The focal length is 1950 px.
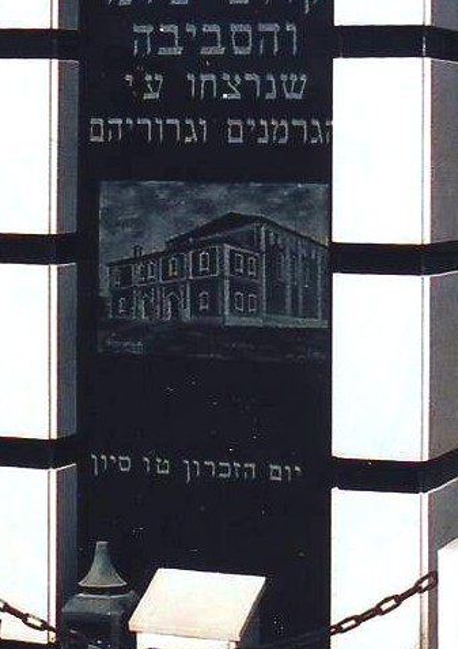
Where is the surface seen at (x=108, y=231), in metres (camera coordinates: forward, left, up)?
(8.63, 0.54, 0.41)

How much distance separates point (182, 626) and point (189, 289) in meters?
1.44

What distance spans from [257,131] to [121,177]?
2.19 ft

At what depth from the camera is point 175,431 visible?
8.63m

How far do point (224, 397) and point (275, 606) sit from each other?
92 centimetres

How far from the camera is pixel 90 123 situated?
862cm

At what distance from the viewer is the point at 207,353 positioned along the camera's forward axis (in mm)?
8547

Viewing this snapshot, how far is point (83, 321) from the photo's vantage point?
28.5ft

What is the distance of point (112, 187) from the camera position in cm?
860

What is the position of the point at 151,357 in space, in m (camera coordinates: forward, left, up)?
(8.65, 0.34, -0.14)

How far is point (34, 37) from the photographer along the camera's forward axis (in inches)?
332

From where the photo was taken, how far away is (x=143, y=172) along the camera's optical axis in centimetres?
857

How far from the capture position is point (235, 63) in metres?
8.37

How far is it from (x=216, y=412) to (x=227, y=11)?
5.74 feet

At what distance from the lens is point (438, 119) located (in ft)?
26.3

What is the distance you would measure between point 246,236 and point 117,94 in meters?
0.87

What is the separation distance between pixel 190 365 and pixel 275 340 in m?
0.41

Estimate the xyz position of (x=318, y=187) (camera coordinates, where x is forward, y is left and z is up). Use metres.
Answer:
(8.25, -0.38, 0.58)
